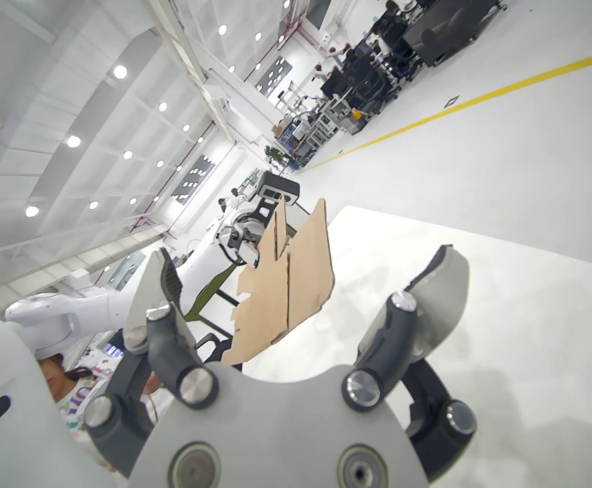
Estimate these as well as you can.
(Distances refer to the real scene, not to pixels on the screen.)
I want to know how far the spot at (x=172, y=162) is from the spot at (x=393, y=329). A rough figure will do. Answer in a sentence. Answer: The estimated distance from the spot at (x=393, y=329) to the spot at (x=172, y=162) is 802 cm.
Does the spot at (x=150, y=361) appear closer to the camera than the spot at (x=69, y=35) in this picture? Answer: Yes
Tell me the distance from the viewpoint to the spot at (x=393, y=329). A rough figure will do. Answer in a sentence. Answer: Along the camera's viewing axis, the spot at (x=393, y=329) is 7 cm out.
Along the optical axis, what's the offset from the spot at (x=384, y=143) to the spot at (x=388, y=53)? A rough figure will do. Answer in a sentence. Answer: The depth gap between the spot at (x=384, y=143) and the farther spot at (x=388, y=53) is 53 cm.
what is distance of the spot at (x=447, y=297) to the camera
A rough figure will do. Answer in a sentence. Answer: Looking through the camera, the spot at (x=447, y=297) is about 7 cm away.
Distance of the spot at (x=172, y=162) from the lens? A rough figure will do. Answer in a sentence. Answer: The spot at (x=172, y=162) lies at roughly 685 cm from the camera.
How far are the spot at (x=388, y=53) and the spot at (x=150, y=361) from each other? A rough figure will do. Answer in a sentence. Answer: A straight line from the spot at (x=388, y=53) to the spot at (x=150, y=361) would be 455 cm long.
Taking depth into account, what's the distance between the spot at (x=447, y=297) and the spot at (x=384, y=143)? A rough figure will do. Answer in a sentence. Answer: The spot at (x=384, y=143) lies at a distance from the spot at (x=447, y=297) of about 311 cm.
